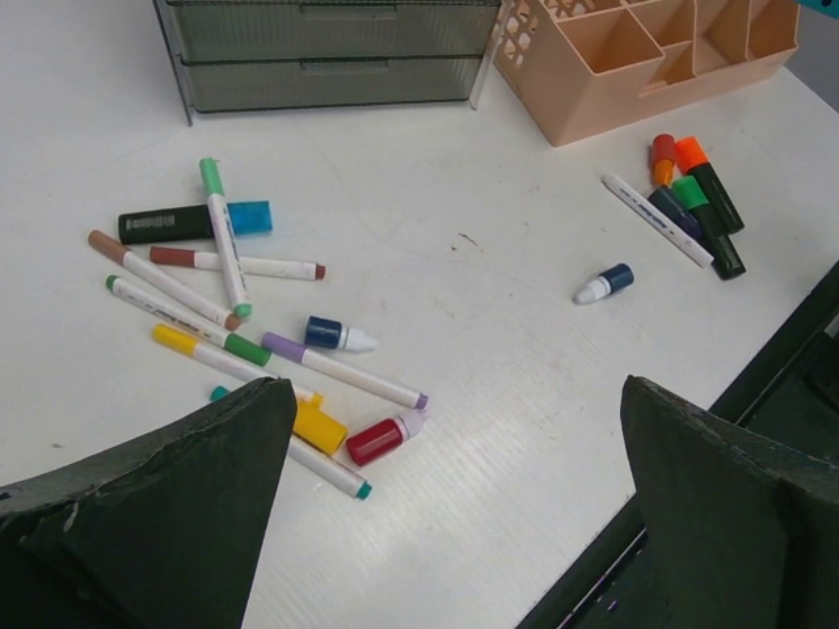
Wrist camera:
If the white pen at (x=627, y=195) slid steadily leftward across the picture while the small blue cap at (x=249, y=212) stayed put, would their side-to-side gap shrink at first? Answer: yes
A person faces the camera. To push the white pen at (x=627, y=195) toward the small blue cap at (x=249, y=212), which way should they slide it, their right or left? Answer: right
